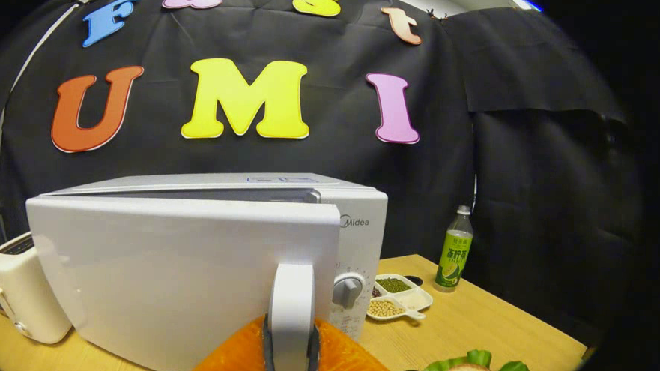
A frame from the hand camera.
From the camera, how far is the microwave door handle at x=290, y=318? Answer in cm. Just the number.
9.1
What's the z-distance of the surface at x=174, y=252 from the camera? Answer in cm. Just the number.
10.5
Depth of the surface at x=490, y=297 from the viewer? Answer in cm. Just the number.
39.0
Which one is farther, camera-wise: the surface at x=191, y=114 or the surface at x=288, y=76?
surface at x=288, y=76
